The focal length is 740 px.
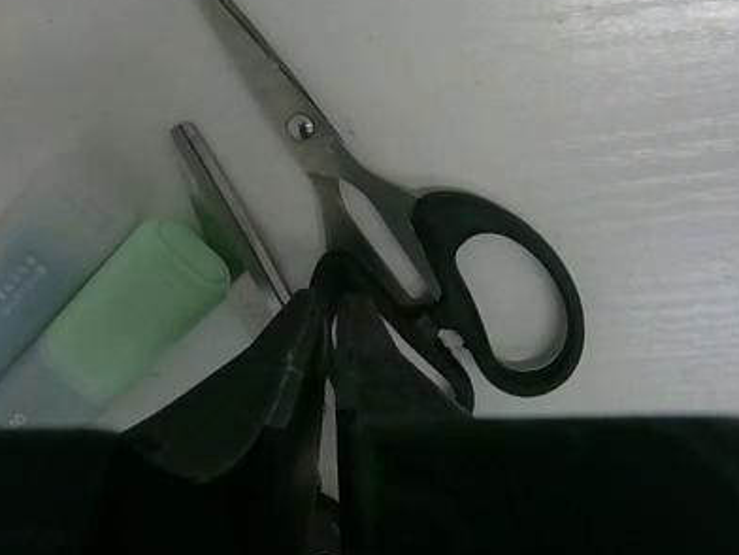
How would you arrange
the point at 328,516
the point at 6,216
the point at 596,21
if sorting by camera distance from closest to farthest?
the point at 596,21 < the point at 6,216 < the point at 328,516

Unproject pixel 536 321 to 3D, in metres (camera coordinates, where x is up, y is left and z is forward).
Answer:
(-0.010, -0.037, 0.165)

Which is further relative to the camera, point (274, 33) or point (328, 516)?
point (328, 516)

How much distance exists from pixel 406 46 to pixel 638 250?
64 millimetres

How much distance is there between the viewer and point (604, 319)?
162 mm

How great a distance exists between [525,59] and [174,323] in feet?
0.300

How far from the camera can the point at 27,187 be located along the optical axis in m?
0.156

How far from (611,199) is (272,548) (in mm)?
97

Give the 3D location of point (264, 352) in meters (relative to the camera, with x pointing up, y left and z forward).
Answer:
(-0.011, 0.015, 0.109)

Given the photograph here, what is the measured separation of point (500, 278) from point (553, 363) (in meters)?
0.024

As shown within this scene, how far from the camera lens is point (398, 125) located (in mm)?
150

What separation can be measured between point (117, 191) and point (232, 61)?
39 millimetres

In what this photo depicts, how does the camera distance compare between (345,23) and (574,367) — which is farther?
(574,367)

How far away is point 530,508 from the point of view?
34 mm

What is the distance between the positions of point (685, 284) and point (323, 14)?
0.308 ft

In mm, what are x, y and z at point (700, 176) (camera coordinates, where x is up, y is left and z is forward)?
(20, -66, 147)

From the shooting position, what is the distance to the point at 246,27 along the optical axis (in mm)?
144

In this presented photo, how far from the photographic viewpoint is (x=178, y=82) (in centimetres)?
15.2

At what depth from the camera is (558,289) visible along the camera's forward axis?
16.0cm

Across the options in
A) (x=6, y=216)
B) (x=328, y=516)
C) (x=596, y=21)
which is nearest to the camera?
(x=596, y=21)

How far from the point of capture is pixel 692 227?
0.151m

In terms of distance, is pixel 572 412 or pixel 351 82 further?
pixel 572 412

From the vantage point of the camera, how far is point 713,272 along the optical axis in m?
0.155
